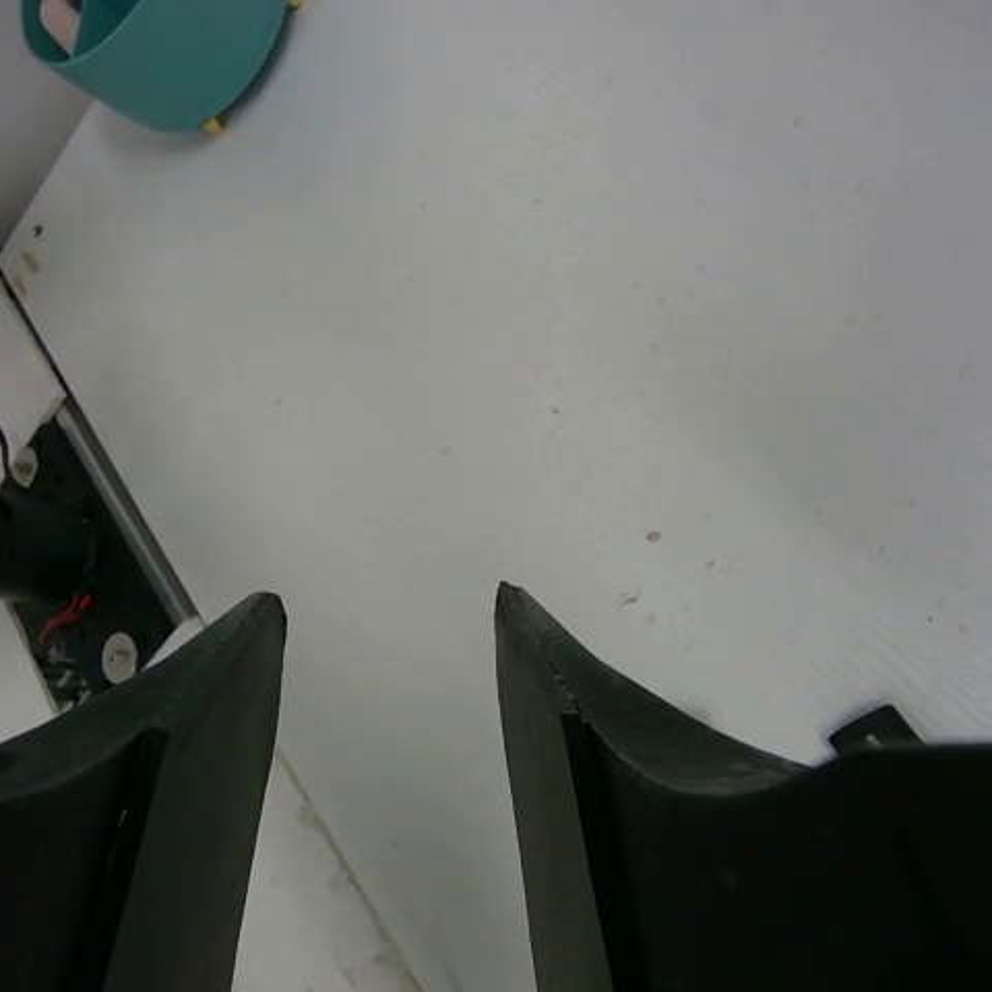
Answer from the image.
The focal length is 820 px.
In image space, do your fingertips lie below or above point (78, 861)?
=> above
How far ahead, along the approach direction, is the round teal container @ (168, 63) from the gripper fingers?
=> 38.7 centimetres
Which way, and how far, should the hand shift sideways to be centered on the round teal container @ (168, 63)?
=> 12.9 centimetres to the left
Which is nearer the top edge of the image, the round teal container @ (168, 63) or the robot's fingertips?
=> the round teal container @ (168, 63)
